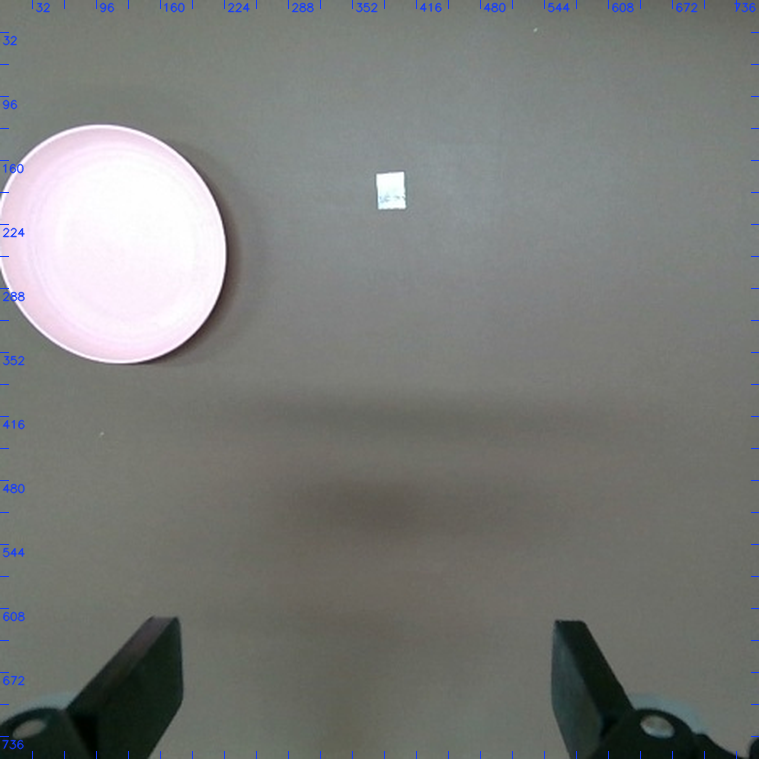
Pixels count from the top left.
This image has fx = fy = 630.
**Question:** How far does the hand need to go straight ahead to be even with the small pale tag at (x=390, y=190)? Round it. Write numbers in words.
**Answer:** Forty centimetres

